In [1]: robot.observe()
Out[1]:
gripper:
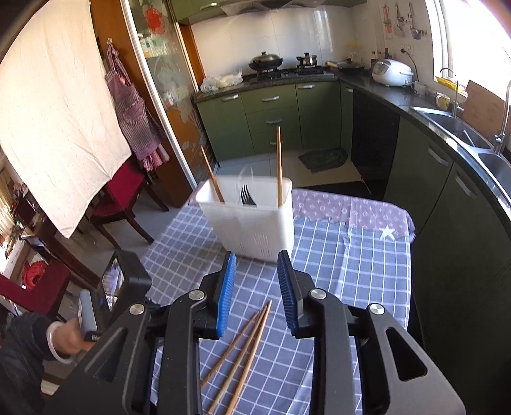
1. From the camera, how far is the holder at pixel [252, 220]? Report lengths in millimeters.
281
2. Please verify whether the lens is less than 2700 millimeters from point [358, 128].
yes
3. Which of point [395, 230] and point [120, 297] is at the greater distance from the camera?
point [395, 230]
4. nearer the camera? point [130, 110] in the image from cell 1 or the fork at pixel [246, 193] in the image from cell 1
fork at pixel [246, 193] in the image from cell 1
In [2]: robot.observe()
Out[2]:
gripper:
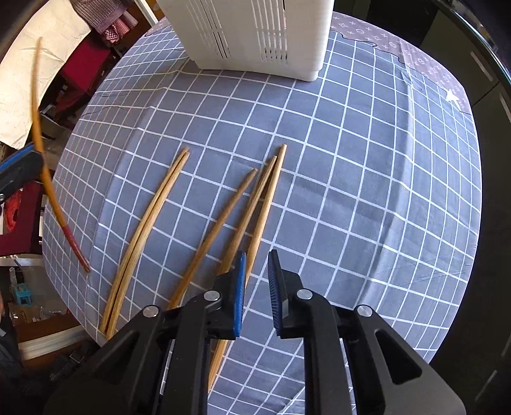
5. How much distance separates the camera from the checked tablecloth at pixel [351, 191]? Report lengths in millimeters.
136
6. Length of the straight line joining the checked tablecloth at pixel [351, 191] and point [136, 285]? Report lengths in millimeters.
203
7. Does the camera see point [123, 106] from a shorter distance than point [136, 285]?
no
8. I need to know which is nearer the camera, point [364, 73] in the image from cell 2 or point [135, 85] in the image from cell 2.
point [364, 73] in the image from cell 2
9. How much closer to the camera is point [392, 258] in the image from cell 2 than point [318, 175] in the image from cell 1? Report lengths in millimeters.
1493
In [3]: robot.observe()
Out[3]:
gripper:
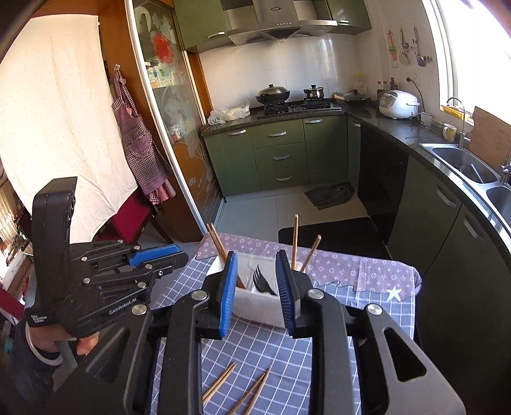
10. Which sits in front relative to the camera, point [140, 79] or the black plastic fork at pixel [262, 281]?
black plastic fork at pixel [262, 281]
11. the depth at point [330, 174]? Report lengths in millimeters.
1763
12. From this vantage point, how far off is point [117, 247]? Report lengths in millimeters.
178
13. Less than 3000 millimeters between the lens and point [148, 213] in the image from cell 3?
yes
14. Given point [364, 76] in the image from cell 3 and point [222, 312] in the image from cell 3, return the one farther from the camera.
point [364, 76] in the image from cell 3
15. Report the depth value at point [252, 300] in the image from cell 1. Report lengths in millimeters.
320
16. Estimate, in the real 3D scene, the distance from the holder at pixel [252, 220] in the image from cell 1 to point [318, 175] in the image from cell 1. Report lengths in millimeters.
1482
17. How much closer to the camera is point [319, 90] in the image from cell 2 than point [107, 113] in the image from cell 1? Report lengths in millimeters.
713
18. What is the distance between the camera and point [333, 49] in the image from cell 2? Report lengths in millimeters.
154
